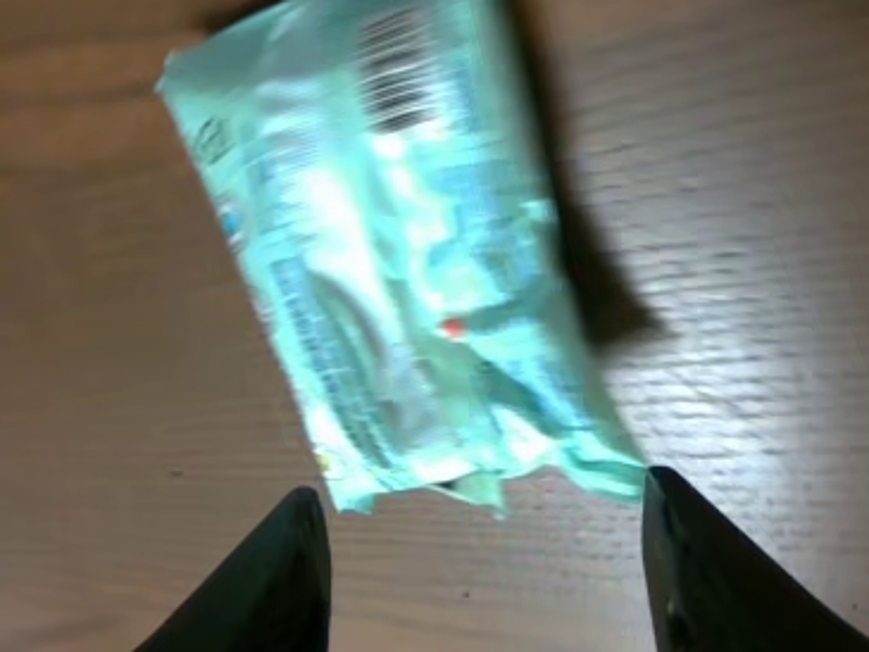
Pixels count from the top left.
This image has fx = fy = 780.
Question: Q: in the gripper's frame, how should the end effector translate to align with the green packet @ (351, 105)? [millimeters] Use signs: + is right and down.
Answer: -21, -37

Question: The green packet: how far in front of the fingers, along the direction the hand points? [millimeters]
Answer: 74

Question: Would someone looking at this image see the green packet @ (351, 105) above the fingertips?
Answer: yes

